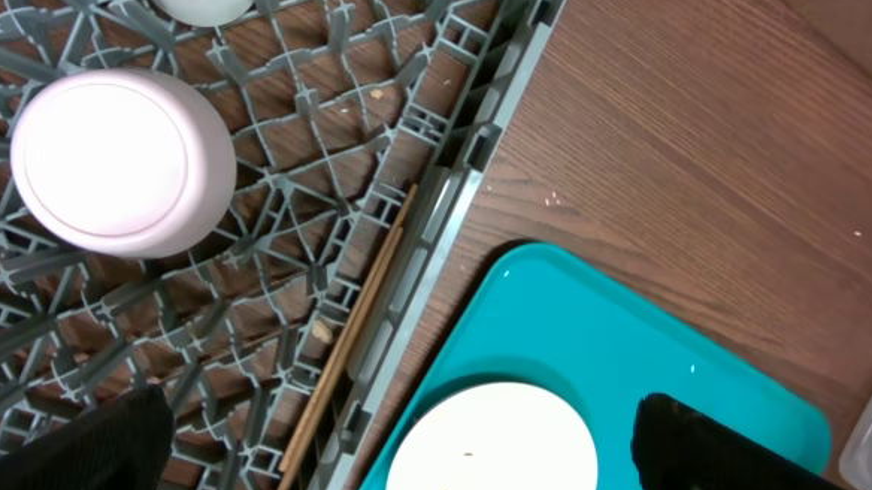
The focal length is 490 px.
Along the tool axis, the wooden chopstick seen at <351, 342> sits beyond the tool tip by 23.1 cm.
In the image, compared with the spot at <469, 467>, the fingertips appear higher.
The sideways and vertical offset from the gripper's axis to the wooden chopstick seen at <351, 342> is 4.1 cm to the left and 16.3 cm down.
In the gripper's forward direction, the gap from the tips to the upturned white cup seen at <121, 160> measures 18.0 cm.
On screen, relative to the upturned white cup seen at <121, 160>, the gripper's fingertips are lower.
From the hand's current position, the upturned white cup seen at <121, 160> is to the left.
